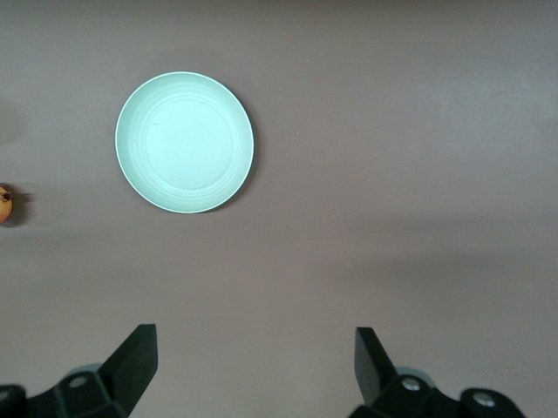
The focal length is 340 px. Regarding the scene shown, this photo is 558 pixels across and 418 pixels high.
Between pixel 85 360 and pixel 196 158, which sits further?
pixel 85 360

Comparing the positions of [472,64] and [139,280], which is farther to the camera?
[139,280]

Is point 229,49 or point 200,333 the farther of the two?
point 200,333

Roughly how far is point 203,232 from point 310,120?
0.877 ft

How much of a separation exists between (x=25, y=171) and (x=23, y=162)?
0.051ft

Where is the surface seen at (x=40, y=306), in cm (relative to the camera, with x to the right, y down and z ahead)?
(-45.3, 18.1, 62.9)

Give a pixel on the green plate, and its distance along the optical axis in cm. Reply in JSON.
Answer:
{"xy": [185, 141], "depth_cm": 57.0}

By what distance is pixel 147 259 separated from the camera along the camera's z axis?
60.9 centimetres

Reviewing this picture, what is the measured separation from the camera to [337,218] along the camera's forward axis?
587mm

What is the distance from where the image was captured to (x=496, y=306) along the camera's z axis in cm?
60.4

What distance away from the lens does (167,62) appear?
21.67 inches

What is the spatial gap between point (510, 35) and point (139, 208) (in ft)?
2.216

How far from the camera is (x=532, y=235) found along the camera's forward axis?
58.2 centimetres

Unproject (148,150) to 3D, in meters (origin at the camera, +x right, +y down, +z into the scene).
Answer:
(-0.226, -0.102, 0.572)

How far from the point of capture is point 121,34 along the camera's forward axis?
1.787ft

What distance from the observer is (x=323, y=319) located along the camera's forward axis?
0.618m

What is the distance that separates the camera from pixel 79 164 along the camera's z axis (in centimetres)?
58.3

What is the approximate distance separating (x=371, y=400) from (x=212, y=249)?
1.675 feet
